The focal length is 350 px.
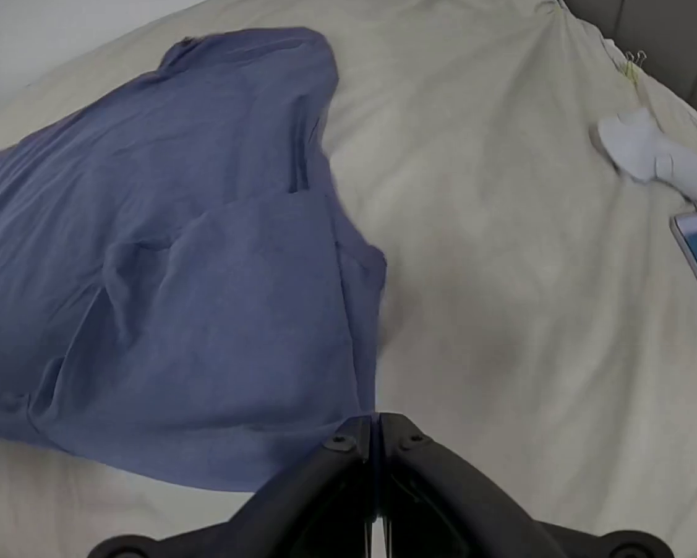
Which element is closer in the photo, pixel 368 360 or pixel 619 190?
pixel 368 360

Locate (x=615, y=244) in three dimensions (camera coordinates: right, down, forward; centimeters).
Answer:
(18.0, -2.3, 19.2)

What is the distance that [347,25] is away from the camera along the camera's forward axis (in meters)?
0.401

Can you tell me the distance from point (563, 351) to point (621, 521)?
0.105 metres

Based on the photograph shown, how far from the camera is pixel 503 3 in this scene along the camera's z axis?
406mm

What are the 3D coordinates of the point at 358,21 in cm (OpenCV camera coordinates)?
(0.6, -35.7, 40.5)

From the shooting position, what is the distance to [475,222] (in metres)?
0.215

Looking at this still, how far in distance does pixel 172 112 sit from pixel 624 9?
0.570 meters

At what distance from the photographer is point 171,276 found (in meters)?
0.220

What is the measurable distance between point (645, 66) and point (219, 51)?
543mm

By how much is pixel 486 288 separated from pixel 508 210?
62mm

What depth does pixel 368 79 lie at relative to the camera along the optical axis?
311 millimetres

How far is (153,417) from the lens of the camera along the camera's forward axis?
7.09 inches

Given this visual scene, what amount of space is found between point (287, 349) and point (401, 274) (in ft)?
0.255

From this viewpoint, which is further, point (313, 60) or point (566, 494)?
point (313, 60)

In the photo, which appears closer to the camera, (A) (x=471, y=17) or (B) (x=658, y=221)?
(B) (x=658, y=221)

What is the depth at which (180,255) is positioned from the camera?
223 mm

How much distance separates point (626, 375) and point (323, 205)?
0.216m

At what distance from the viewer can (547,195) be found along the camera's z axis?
0.217 metres

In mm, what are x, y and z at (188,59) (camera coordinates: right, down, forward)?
(-217, -283, 373)

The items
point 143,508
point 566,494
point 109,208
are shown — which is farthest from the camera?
point 109,208

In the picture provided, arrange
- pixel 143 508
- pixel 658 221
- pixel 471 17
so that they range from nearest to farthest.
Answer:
pixel 143 508 → pixel 658 221 → pixel 471 17

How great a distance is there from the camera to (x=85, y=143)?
0.332 metres
